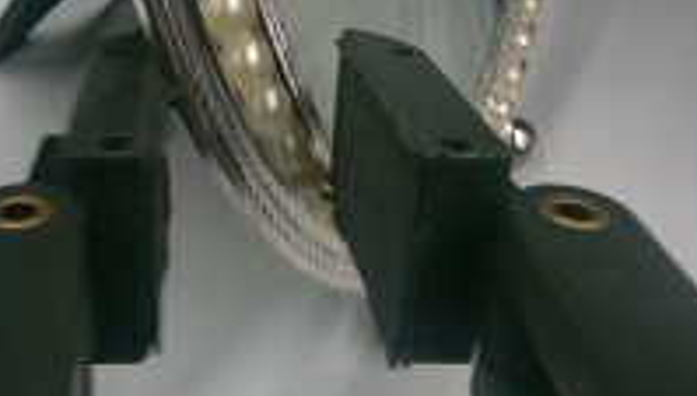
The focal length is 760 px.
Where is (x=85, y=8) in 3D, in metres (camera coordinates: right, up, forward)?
(-0.072, 0.052, 0.199)

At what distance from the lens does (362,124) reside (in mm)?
95

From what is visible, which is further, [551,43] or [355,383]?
[551,43]

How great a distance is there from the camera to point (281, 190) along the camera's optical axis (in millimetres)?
101

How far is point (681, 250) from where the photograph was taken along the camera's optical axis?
0.190 meters

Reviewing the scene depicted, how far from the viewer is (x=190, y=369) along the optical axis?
151 millimetres

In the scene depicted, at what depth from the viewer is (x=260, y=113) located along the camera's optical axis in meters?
0.094

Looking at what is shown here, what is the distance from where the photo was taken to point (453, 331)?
0.088 metres

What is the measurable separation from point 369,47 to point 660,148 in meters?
0.126

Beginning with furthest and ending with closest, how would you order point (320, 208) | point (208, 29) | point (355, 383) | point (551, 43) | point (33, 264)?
point (551, 43)
point (355, 383)
point (320, 208)
point (208, 29)
point (33, 264)

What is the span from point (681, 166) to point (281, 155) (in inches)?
5.43

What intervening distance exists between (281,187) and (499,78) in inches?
3.62

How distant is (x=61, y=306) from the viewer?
0.196ft

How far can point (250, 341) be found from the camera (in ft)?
0.513

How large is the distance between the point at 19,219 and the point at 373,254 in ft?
0.137

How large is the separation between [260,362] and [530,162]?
0.085m

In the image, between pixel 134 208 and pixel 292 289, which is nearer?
pixel 134 208

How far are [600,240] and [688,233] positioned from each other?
0.128 m

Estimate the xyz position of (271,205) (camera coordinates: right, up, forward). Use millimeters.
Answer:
(-10, -1, 101)

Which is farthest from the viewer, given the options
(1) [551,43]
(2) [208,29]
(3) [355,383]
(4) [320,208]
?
(1) [551,43]

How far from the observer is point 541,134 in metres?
0.202

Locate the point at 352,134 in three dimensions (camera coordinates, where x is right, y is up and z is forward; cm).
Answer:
(0.0, 0.8, 9.8)

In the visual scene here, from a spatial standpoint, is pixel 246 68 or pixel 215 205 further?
pixel 215 205
